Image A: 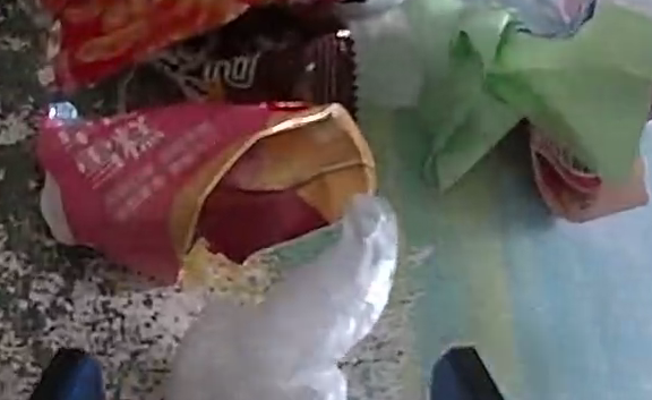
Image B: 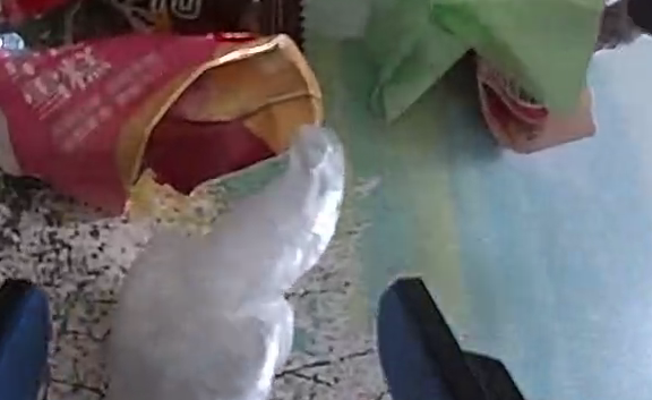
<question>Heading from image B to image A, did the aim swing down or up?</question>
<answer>up</answer>
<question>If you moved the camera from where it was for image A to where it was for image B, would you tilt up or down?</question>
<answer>down</answer>
